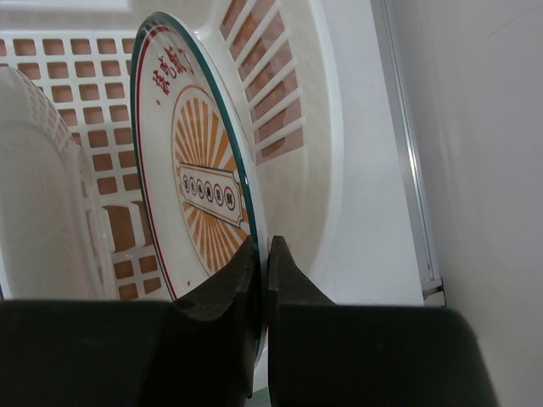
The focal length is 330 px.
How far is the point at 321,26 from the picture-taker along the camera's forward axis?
0.217 metres

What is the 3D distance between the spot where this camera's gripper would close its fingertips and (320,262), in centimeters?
6.8

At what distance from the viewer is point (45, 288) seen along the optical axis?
130 mm

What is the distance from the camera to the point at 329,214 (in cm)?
21.1

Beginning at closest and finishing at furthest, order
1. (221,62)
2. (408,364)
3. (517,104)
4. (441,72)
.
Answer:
(408,364)
(221,62)
(517,104)
(441,72)

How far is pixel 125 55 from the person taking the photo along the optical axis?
0.316 meters

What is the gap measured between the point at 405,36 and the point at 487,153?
0.661 feet

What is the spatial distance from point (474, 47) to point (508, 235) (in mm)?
230

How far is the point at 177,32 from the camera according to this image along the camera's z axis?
144 millimetres

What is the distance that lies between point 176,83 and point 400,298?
37.6cm

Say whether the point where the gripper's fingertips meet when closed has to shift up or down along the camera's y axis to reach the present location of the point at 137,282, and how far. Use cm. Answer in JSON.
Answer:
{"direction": "down", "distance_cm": 5.8}

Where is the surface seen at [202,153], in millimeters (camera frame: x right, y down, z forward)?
(-42, -27, 184)

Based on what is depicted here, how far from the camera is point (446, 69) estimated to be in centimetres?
43.4

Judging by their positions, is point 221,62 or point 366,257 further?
point 366,257

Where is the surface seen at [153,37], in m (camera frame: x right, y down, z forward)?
(-0.067, -0.087, 0.176)

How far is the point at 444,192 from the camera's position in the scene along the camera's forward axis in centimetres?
46.2

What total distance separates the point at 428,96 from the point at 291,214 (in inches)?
13.14

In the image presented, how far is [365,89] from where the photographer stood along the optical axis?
0.424m

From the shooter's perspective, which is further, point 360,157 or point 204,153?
point 360,157

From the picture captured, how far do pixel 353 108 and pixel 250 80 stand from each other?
0.515 feet

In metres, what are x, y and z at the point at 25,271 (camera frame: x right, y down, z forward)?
(-0.093, 0.026, 0.121)

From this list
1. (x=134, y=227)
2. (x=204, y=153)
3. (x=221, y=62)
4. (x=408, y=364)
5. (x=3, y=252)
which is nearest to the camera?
(x=408, y=364)

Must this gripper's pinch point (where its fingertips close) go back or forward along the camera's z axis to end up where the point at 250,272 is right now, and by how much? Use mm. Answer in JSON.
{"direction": "back", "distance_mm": 50}

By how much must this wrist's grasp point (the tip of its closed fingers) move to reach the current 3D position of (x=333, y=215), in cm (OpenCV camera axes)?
(4.1, -1.0, 6.3)

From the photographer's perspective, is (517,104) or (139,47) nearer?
(139,47)

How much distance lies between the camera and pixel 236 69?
0.330 meters

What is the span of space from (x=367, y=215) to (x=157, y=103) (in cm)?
29.0
